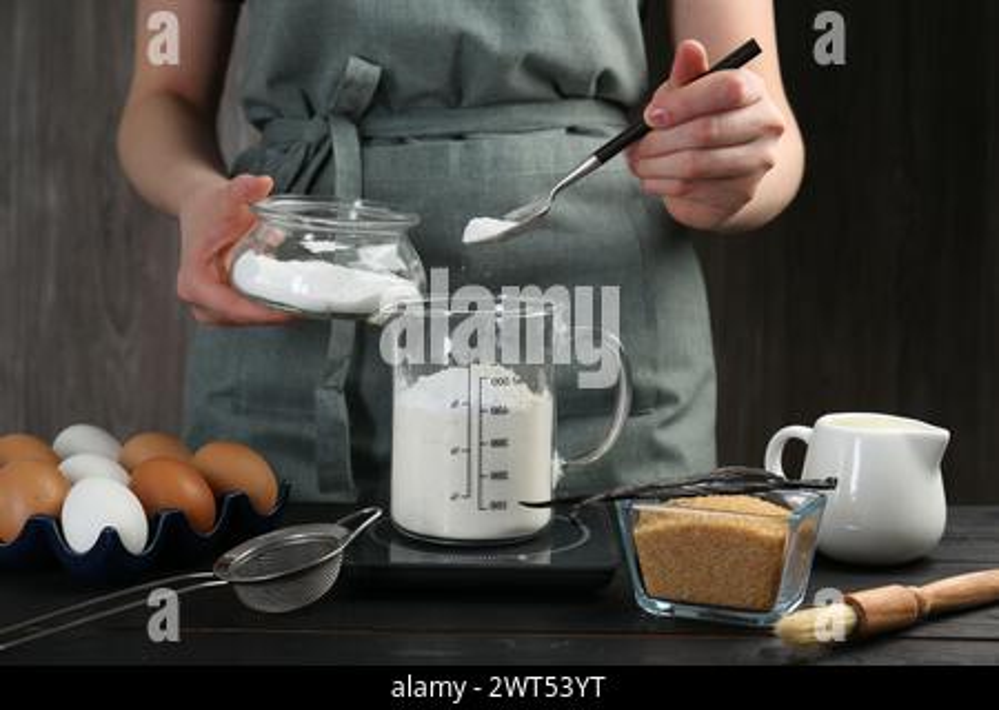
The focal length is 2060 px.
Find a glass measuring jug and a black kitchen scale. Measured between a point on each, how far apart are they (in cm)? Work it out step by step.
Glass measuring jug: at (482, 418), depth ≈ 108.3 cm
Black kitchen scale: at (491, 564), depth ≈ 105.1 cm
Offset in the image plane ≈ 7.4 cm
Depth offset = 108.3 - 105.1 = 3.2 cm
Distance = sqrt(offset in the image plane^2 + depth offset^2) = sqrt(7.4^2 + 3.2^2) = 8.1 cm
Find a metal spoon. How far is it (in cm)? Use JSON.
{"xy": [596, 160], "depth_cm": 123.0}
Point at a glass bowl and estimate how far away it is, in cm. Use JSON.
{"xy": [722, 558], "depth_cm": 101.5}
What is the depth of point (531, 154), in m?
1.38
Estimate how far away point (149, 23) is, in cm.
153.0
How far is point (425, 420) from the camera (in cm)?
108.8
